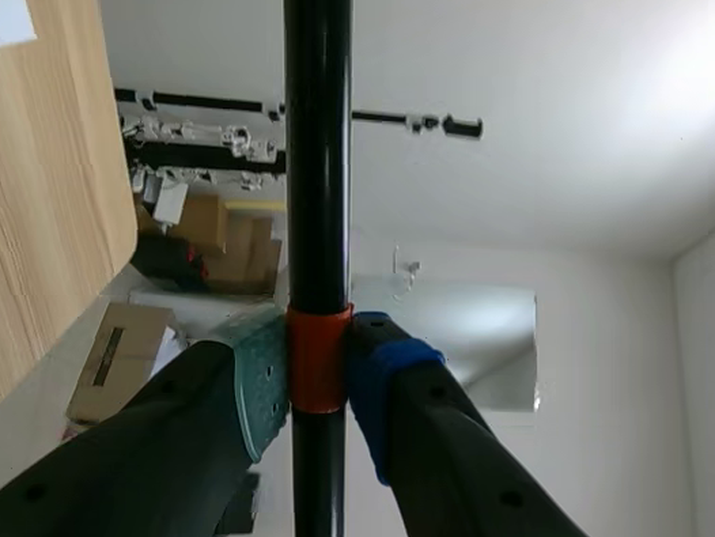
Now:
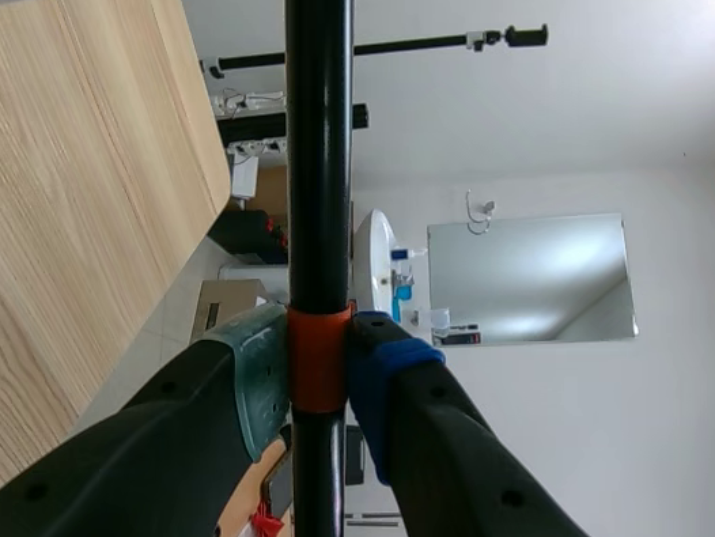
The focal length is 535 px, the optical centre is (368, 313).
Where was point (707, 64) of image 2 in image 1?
[622, 170]
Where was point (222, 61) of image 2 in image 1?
[157, 95]
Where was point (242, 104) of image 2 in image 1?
[178, 131]
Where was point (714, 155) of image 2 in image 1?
[621, 249]
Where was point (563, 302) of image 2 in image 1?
[473, 362]
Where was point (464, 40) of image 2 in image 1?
[403, 120]
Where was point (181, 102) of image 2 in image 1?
[88, 157]
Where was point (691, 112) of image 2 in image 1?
[605, 208]
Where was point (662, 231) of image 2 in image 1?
[570, 312]
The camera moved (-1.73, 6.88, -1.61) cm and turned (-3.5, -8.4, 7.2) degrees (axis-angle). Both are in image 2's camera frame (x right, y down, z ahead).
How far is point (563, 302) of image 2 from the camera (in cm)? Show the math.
In image 1: (473, 362)
Lens distortion: small
Without the rotation = (473, 362) rotated by (3.5, 8.4, -7.2) degrees = (560, 311)
Disparity in y = 311 - 302 = 9 px, too small to triangulate
Depth by eye ≈ 241.2 cm
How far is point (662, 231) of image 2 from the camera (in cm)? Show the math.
In image 1: (570, 312)
Lens distortion: small
Without the rotation = (570, 312) rotated by (3.5, 8.4, -7.2) degrees = (662, 246)
Disparity in y = 246 - 231 = 15 px
Pixels from centre = 246 - 313 = -67 px
Depth = (focal length · move down - pixels from centre · move ahead) / disparity = (535 · 6.88 - (-67) · (-1.61)) / 15 = (3680.8 - 107.87) / 15 = 3572.93 / 15 = 238.2 cm
